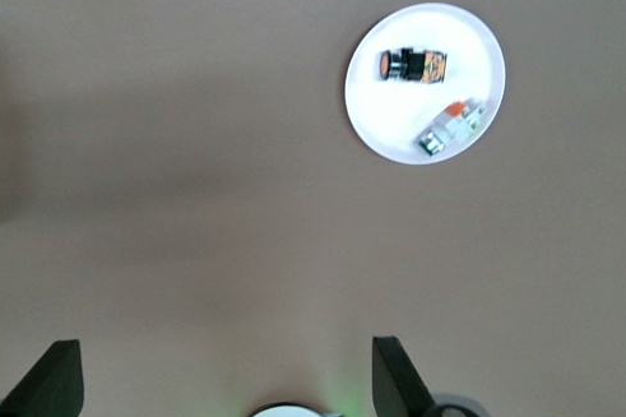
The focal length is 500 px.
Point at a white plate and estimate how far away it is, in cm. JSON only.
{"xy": [390, 111], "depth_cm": 59.1}
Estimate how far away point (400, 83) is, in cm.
58.0
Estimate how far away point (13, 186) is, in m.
0.624
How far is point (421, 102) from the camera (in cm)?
58.7
